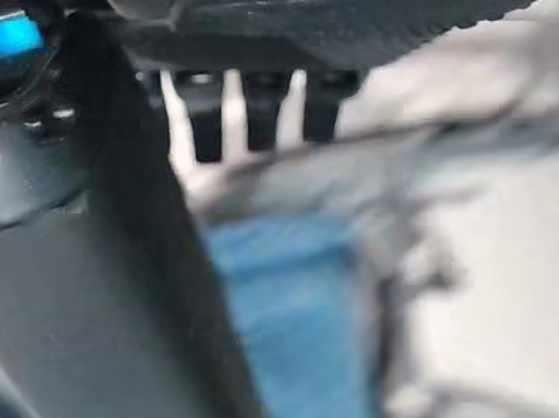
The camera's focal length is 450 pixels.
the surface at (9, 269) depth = 5.9 centimeters
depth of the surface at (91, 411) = 7.7 centimeters
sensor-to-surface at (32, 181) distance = 5.3 centimeters
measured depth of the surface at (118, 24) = 6.8 centimeters
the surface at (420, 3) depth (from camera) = 6.5 centimeters
